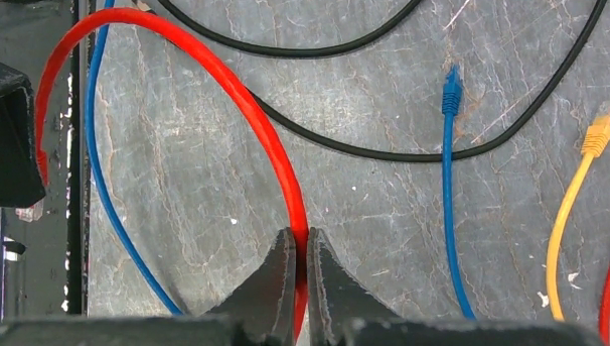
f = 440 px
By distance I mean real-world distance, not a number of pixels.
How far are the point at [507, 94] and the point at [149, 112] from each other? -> 28.1 cm
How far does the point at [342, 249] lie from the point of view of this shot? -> 32.5 cm
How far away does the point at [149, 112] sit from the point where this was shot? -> 36.2 cm
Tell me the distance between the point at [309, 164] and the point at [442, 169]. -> 9.8 cm
